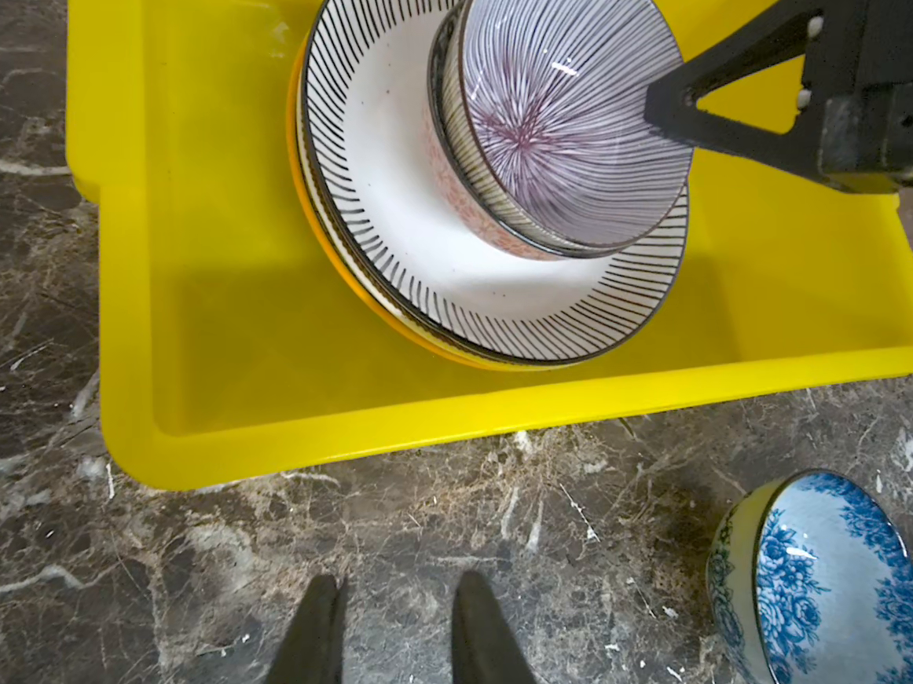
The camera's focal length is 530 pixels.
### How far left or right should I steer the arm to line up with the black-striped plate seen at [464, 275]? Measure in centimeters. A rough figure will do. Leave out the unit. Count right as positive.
3

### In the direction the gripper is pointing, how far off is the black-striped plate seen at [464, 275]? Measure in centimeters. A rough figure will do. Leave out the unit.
17

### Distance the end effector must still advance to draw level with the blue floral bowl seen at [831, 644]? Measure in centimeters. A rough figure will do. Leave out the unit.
11

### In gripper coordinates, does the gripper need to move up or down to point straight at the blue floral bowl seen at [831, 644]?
down

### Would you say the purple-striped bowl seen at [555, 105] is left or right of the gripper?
right

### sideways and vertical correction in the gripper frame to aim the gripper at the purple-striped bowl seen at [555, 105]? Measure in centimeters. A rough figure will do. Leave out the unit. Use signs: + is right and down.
8, -5

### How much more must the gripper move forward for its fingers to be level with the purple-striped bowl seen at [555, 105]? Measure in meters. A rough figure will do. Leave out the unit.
0.20

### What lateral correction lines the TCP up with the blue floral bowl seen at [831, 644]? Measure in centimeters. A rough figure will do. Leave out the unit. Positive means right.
24

